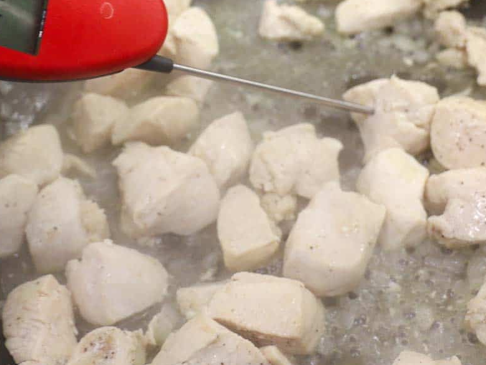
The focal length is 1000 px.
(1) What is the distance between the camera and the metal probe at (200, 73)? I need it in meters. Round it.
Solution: about 0.38 meters
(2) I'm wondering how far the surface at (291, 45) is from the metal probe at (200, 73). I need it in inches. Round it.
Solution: about 3 inches
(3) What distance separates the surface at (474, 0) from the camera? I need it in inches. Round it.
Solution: about 18 inches
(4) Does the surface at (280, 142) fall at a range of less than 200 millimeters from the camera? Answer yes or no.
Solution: no
